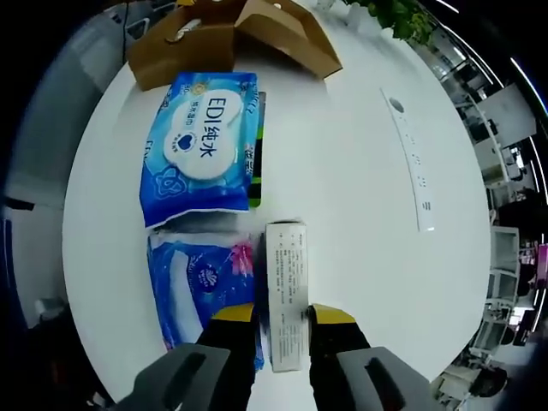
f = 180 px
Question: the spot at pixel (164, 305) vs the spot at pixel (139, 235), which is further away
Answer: The spot at pixel (139, 235)

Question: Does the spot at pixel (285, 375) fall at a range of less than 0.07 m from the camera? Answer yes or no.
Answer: No

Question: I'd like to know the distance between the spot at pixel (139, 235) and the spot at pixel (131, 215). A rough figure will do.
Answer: Approx. 0.03 m

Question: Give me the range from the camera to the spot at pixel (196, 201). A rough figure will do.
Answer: Approx. 0.13 m

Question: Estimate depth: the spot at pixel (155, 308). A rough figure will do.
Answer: Approx. 0.14 m

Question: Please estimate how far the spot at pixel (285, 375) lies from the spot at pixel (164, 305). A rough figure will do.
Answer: Approx. 0.16 m

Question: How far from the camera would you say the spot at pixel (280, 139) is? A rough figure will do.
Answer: Approx. 0.19 m

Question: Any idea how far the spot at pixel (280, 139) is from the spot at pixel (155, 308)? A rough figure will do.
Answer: Approx. 0.24 m

